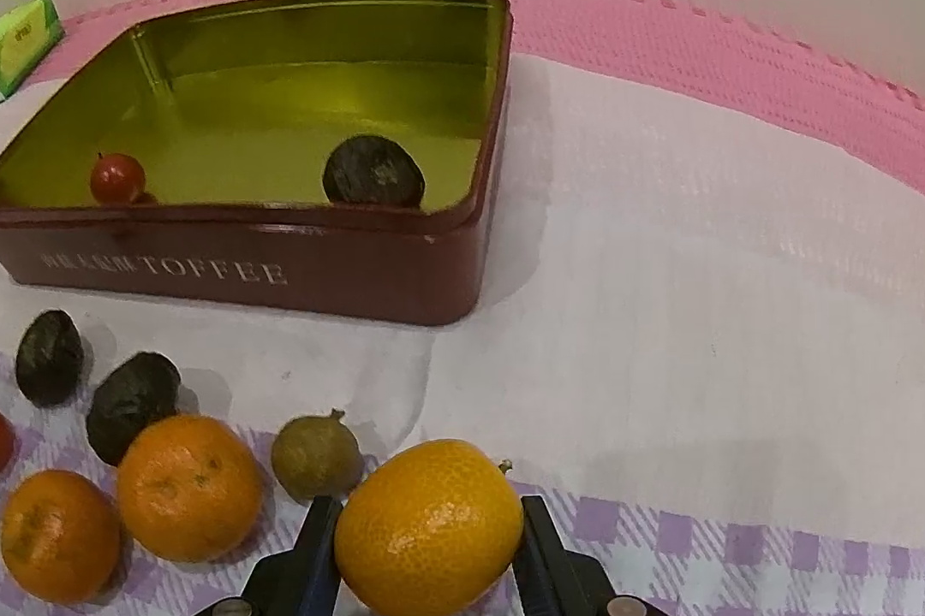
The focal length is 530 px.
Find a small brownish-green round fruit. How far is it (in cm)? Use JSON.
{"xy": [313, 458], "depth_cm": 13.9}
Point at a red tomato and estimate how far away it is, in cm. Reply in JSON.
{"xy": [118, 175], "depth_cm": 20.2}
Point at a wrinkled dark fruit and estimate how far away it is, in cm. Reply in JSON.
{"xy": [137, 395], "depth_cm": 14.1}
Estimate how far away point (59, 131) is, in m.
0.217
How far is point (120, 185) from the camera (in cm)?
20.3
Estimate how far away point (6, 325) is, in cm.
19.1
